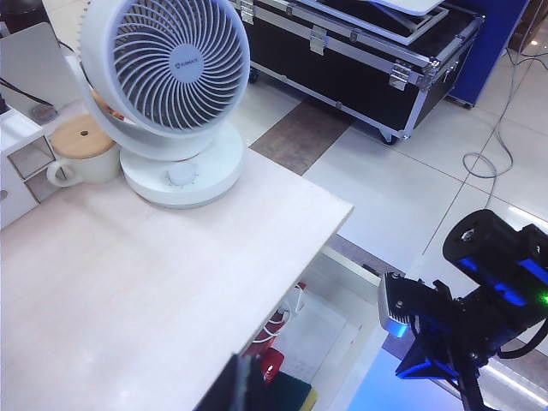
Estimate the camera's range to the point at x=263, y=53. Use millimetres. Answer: 2017 millimetres.
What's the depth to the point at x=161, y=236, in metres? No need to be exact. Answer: 0.61 metres.
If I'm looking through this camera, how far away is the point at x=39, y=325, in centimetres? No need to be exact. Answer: 51 centimetres.
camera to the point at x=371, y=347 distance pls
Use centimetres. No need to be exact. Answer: 55 centimetres.
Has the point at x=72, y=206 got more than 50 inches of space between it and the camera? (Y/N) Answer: N.
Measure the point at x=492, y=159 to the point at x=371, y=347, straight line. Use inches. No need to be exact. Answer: 67 inches.
